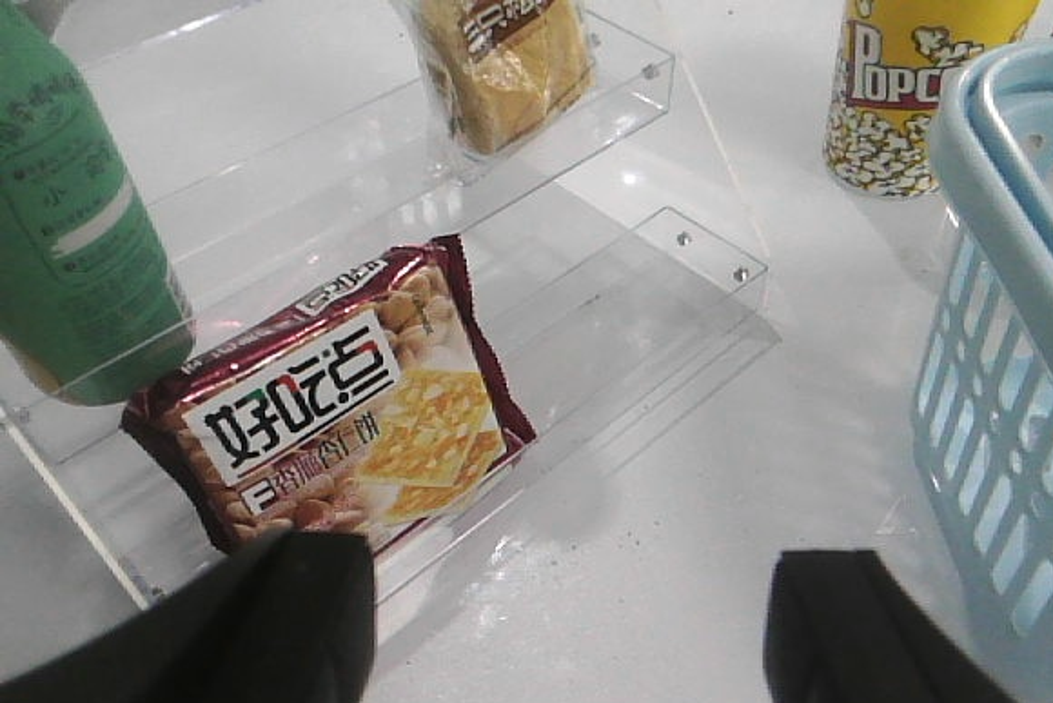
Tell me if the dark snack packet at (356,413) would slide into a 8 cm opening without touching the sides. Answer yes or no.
No
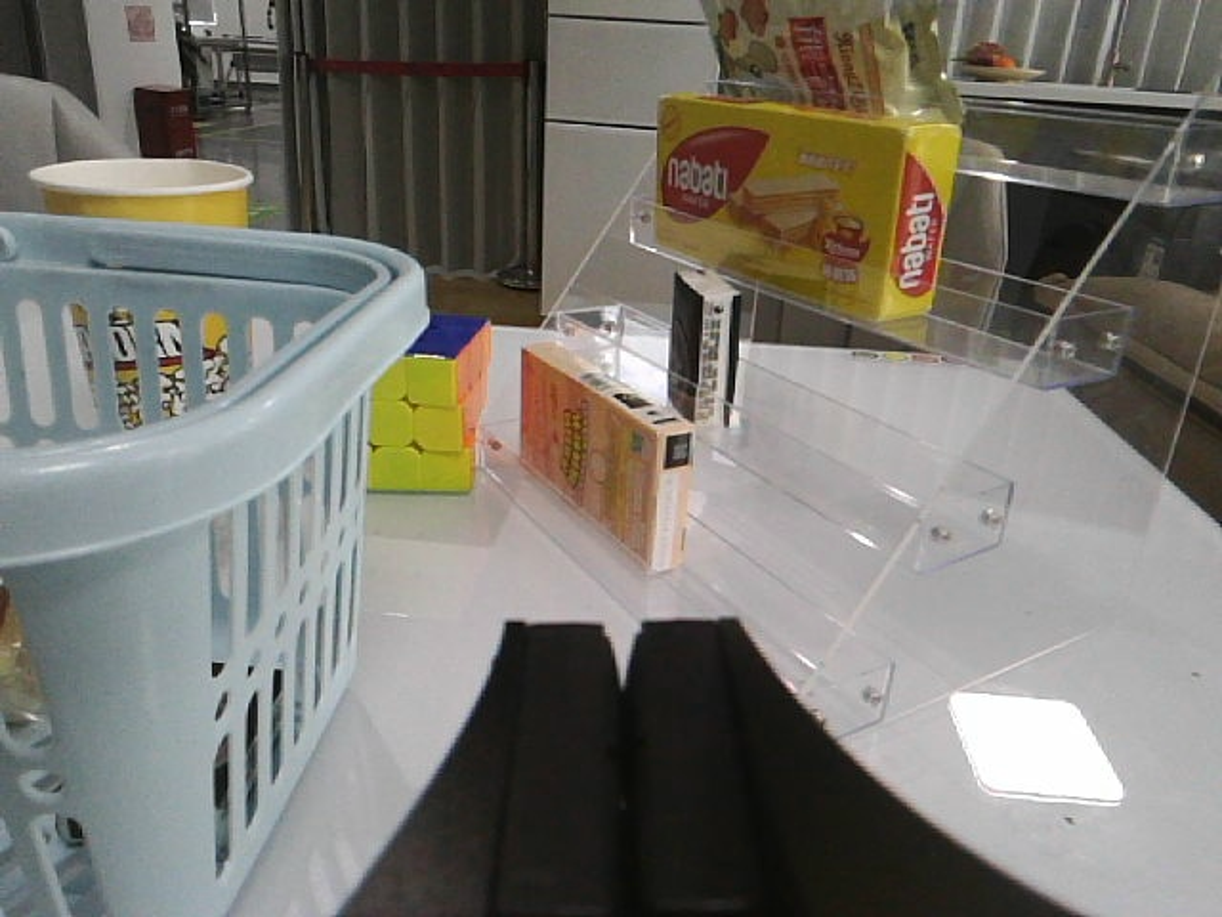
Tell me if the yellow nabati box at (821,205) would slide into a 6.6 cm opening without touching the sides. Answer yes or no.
No
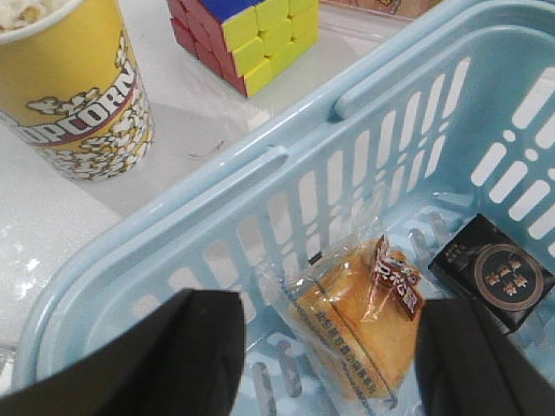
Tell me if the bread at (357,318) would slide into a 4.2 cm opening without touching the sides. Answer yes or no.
No
